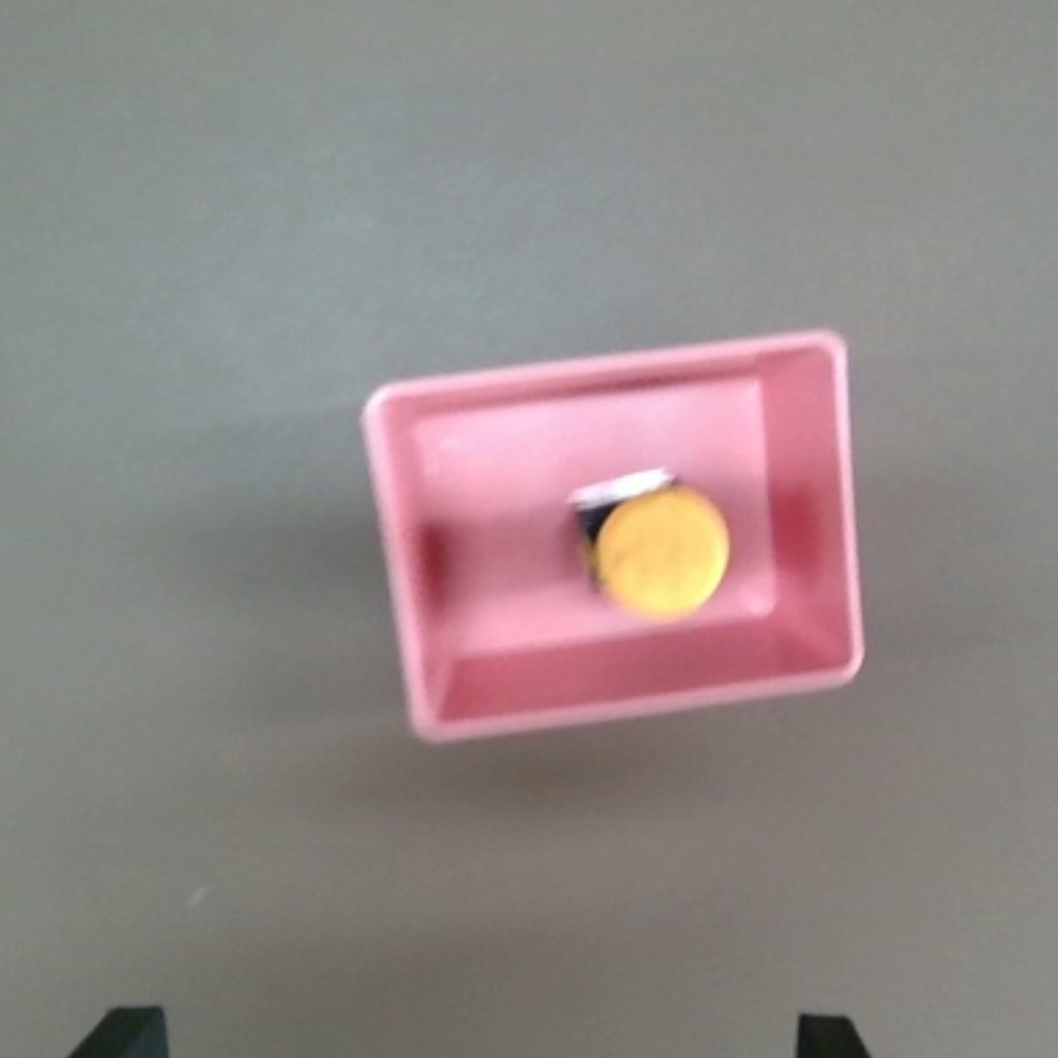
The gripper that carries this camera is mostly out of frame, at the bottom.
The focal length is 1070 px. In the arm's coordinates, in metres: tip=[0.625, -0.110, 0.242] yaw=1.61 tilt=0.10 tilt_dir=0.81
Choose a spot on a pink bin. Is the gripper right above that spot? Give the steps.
Pink bin: pixel (515, 647)
Where the gripper would land: (481, 731)
Error right in the picture ≈ 0.013 m
Error up in the picture ≈ 0.017 m
Picture right, in the arm's axes = (cos(yaw), sin(yaw)) = (cos(1.61), sin(1.61)) = (-0.039, 0.999)
Picture up, in the arm's axes = (-sin(yaw), cos(yaw)) = (-0.999, -0.039)
Move = error right × picture right + error up × picture up = 0.013 × (-0.039, 0.999) + 0.017 × (-0.999, -0.039) = (-0.017, 0.012) m
Goal = tip + move = (0.625, -0.110) + (-0.017, 0.012) = (0.608, -0.098) m
Distance to move = √((-0.017)² + 0.012²) = 0.021 m
Lined up (within 0.02 m)? 0.021 ≥ 0.02, so no
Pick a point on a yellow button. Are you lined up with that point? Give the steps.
Yellow button: pixel (661, 540)
Where the gripper would land: (481, 731)
Error right in the picture ≈ 0.054 m
Error up in the picture ≈ 0.062 m
Picture right, in the arm's axes = (cos(yaw), sin(yaw)) = (cos(1.61), sin(1.61)) = (-0.039, 0.999)
Picture up, in the arm's axes = (-sin(yaw), cos(yaw)) = (-0.999, -0.039)
Move = error right × picture right + error up × picture up = 0.054 × (-0.039, 0.999) + 0.062 × (-0.999, -0.039) = (-0.064, 0.052) m
Goal = tip + move = (0.625, -0.110) + (-0.064, 0.052) = (0.561, -0.058) m
Distance to move = √((-0.064)² + 0.052²) = 0.082 m
Lined up (within 0.02 m)? 0.082 ≥ 0.02, so no
